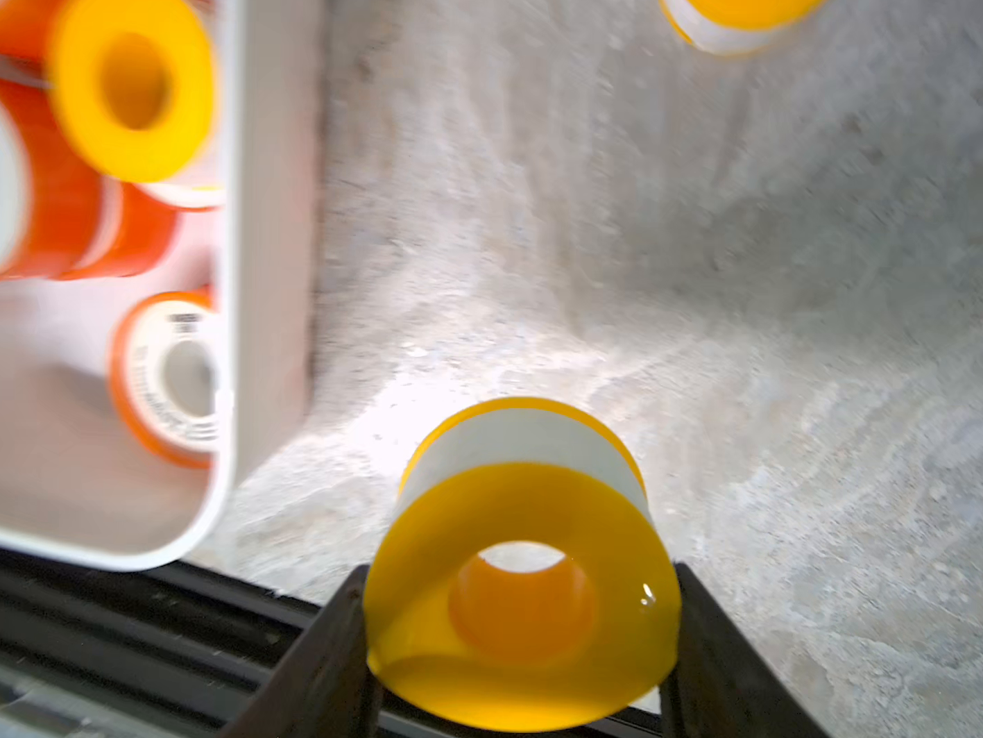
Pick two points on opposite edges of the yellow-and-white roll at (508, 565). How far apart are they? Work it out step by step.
Actual span ≈ 5.2 cm
Edge pixels: (368, 576), (667, 554)
Apparent span = √((667 − 368)² + (576 − 554)²) = 300 px
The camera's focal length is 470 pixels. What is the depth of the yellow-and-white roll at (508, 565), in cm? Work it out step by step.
Distance from the camera = focal length × actual span / apparent span = 470 × 5.2 / 300 = 8.1 cm
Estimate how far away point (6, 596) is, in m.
0.255
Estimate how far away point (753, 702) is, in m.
0.064
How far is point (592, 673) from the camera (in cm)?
8.6
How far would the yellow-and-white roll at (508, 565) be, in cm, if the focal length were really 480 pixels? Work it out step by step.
Distance from the camera = focal length × actual span / apparent span = 480 × 5.2 / 300 = 8.3 cm
